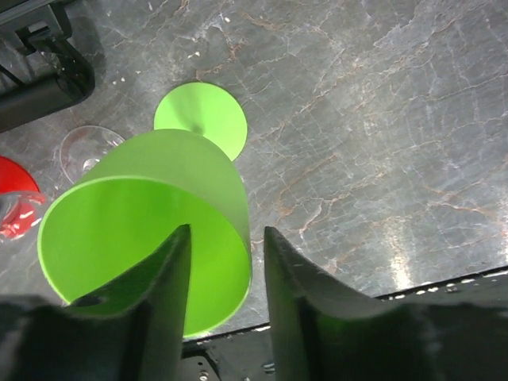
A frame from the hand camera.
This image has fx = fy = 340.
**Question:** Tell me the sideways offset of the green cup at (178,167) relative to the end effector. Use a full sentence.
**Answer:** Taken left-right from the claw, the green cup at (178,167) is located 1.8 cm to the left.

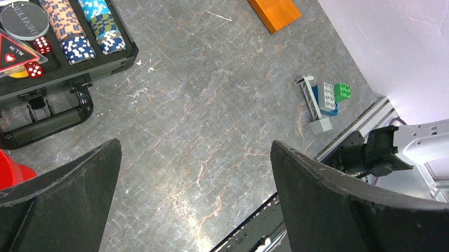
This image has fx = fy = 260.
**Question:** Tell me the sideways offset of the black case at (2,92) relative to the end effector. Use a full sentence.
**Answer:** Taken left-right from the claw, the black case at (2,92) is located 25.2 cm to the left.

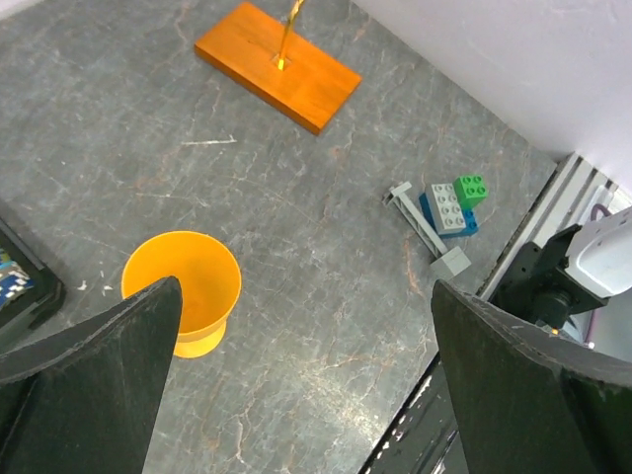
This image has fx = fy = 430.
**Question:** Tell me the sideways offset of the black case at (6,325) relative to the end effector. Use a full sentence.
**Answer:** Taken left-right from the claw, the black case at (6,325) is located 27.4 cm to the left.

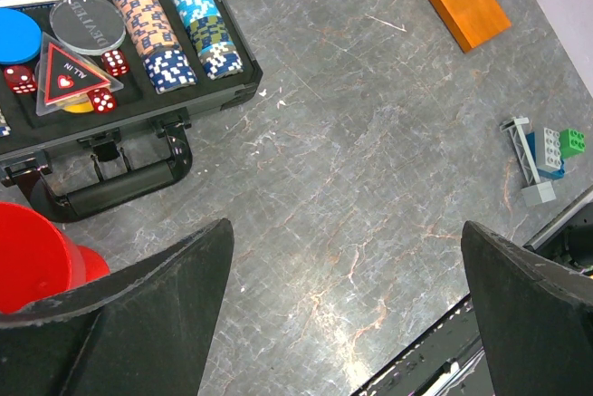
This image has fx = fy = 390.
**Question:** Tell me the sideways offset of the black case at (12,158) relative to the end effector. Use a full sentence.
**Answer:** Taken left-right from the claw, the black case at (12,158) is located 27.1 cm to the left.

